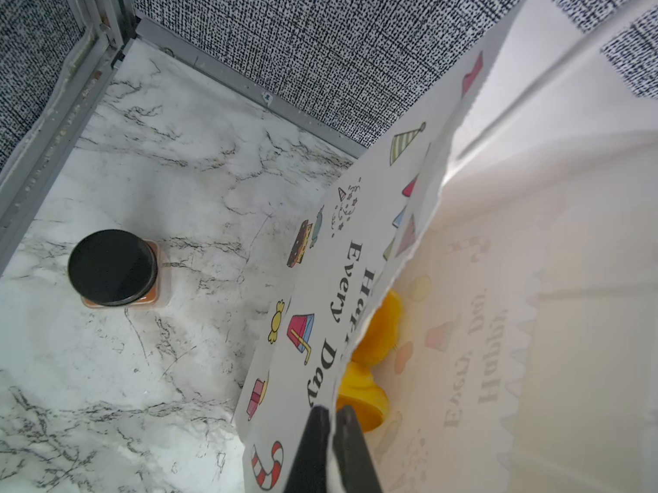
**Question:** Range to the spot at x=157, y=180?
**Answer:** Roughly 28.2 centimetres from the viewpoint.

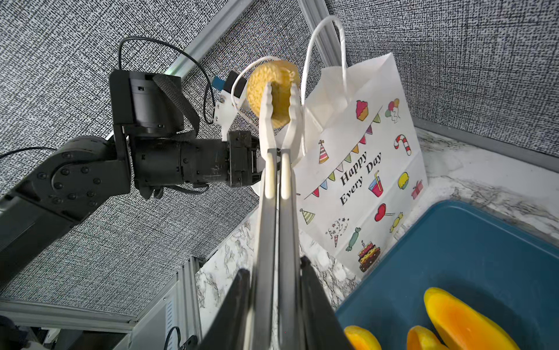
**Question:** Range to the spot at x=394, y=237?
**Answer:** Roughly 36.5 centimetres from the viewpoint.

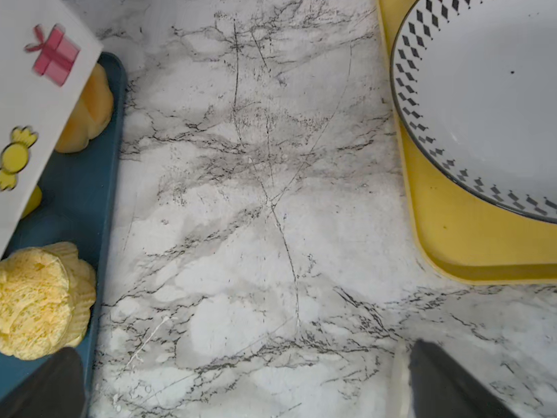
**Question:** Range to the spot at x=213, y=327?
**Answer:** Roughly 28.1 centimetres from the viewpoint.

